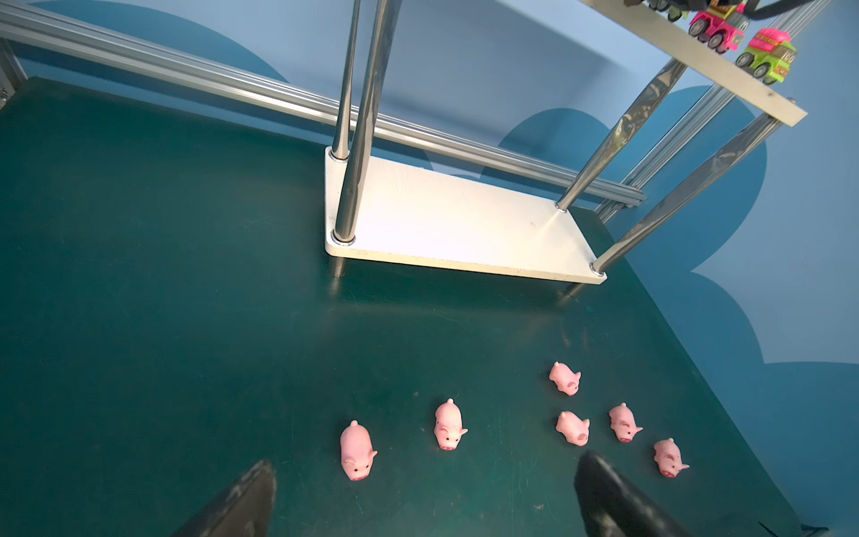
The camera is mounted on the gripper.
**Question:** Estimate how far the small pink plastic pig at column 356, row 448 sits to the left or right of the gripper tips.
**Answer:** 6.3 cm left

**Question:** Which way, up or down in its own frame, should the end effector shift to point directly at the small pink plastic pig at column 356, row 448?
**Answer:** Down

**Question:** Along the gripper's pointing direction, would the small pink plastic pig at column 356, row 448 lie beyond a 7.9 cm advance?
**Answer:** Yes

